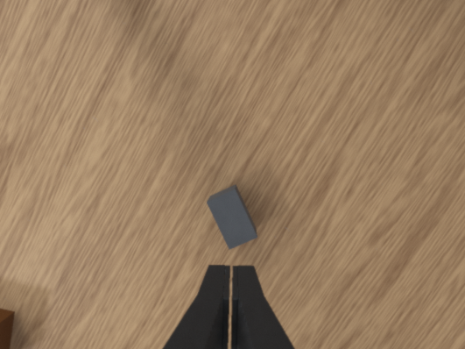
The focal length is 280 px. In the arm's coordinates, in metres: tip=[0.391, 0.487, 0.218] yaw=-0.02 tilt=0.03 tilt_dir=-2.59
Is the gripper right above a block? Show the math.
Block: at (232, 217)
Going straight down, the gripper lands at: (235, 220)
Offset right in the picture: about -0.003 m
Offset up in the picture: about 0.003 m
Picture right, in the arm's axes = (cos(yaw), sin(yaw)) = (cos(-0.02), sin(-0.02)) = (1.000, -0.020)
Picture up, in the arm's axes = (-sin(yaw), cos(yaw)) = (0.020, 1.000)
Move = offset right * picture right + offset up * picture up = -0.003 * (1.000, -0.020) + 0.003 * (0.020, 1.000) = (-0.003, 0.003) m
New position = tip + move = (0.391, 0.487) + (-0.003, 0.003) = (0.388, 0.490) m
Distance to move = sqrt((-0.003)^2 + 0.003^2) = 0.004 m
Lined up (within 0.02 m)? 0.004 < 0.02, so yes
